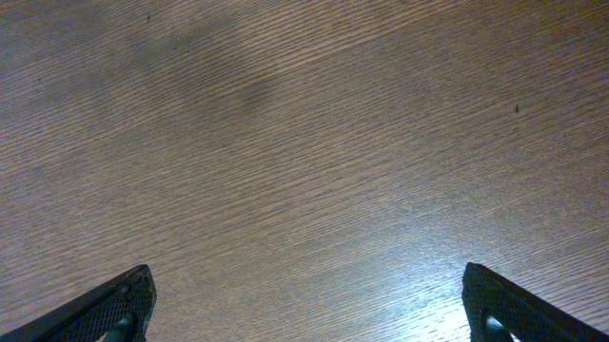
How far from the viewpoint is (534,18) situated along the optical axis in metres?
0.208

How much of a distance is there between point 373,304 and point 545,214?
134 mm

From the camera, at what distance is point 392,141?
8.32 inches

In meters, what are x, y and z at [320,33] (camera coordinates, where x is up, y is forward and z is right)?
(0.093, 0.211, 0.013)

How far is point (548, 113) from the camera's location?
209 millimetres

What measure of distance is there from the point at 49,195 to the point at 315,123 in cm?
19.4

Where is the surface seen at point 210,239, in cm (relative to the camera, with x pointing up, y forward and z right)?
(-4.9, 21.5, -6.3)

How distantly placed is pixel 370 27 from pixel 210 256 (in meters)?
0.193

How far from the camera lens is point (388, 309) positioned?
21.4 centimetres

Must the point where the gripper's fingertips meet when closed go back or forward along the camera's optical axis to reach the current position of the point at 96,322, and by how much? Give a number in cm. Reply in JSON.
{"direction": "back", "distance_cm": 2.2}

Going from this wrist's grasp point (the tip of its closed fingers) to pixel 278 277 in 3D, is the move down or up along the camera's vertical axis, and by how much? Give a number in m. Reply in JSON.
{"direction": "down", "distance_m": 0.040}

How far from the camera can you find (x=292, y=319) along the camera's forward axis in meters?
0.215

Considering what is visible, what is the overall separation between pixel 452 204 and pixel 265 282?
14.0 cm

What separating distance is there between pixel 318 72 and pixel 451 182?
0.119 metres

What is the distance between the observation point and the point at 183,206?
0.704 ft

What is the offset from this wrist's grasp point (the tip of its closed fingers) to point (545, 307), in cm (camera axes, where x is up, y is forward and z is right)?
(0.4, -2.7, 5.5)

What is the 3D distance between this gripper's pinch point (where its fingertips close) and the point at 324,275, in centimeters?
12.6

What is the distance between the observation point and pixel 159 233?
215mm

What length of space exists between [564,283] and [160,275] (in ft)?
0.923

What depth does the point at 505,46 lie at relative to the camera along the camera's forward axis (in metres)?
0.209

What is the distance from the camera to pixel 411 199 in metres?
0.212

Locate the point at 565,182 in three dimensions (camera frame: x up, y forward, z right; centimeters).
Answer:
(-0.9, 21.0, 18.2)
